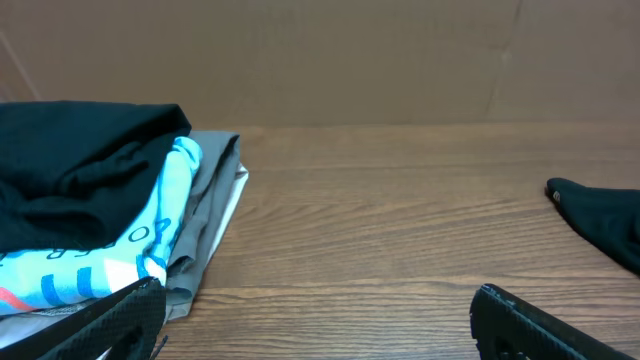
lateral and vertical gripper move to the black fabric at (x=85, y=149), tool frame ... Left: 198 mm, down: 23 mm.
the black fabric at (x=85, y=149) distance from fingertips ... 270 mm.
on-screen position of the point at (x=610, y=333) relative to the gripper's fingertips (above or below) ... Below.
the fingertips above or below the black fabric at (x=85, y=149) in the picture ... Below.
